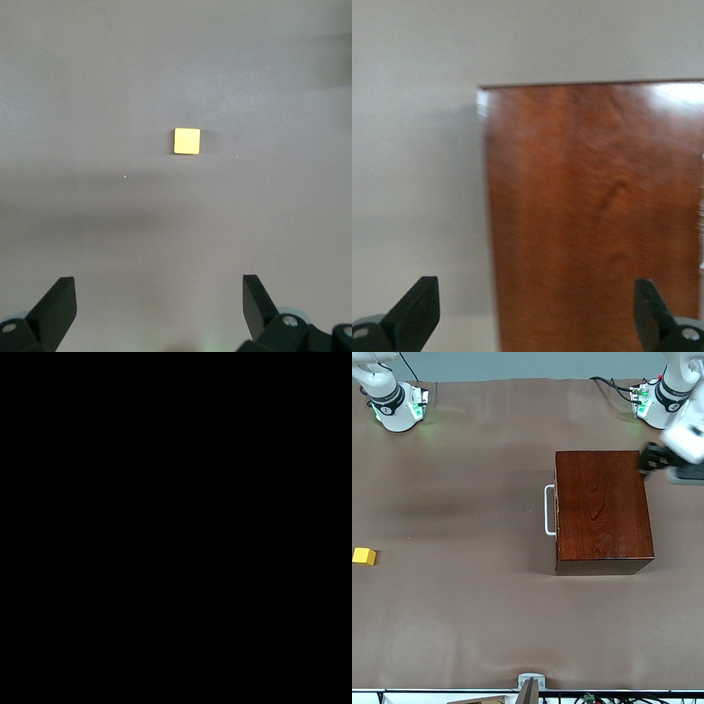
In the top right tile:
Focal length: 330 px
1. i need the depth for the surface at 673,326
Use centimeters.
11.1
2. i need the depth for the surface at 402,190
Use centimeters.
62.3
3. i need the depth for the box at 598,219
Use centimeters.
38.7
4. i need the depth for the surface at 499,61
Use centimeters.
57.1
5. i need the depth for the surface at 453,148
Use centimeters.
60.3
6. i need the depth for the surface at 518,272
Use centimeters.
40.6
